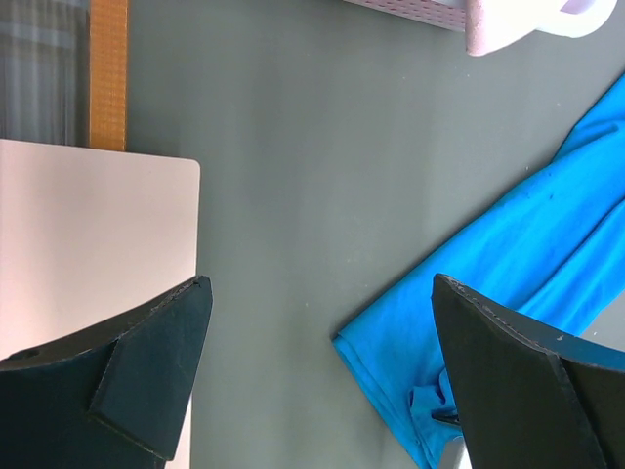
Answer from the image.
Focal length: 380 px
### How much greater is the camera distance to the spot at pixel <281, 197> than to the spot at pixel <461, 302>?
17.7cm

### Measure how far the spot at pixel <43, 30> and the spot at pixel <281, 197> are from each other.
18.2cm

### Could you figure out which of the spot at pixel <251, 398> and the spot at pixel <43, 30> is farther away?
The spot at pixel <251, 398>

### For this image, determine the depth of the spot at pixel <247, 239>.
28.9cm

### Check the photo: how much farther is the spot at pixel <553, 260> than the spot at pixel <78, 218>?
15.5cm

